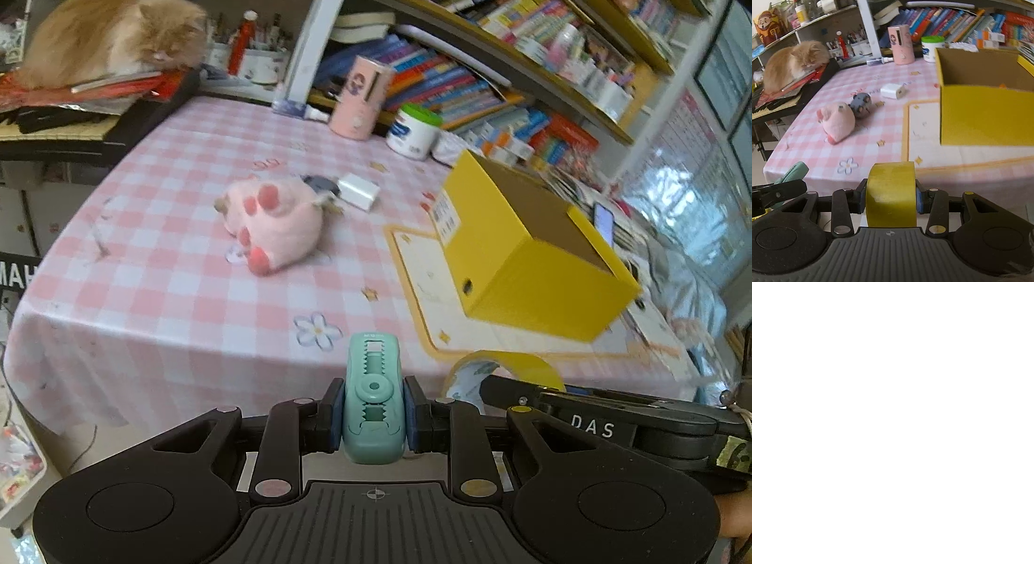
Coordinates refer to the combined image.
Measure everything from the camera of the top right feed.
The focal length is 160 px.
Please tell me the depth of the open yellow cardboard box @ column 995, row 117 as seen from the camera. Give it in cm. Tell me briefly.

The camera is separated from the open yellow cardboard box @ column 995, row 117 by 21.4 centimetres.

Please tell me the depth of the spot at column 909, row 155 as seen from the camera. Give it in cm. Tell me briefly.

The camera is separated from the spot at column 909, row 155 by 28.4 centimetres.

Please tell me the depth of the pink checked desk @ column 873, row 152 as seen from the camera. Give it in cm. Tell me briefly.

The camera is separated from the pink checked desk @ column 873, row 152 by 30.5 centimetres.

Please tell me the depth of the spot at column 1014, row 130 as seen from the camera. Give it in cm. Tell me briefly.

The camera is separated from the spot at column 1014, row 130 by 22.1 centimetres.

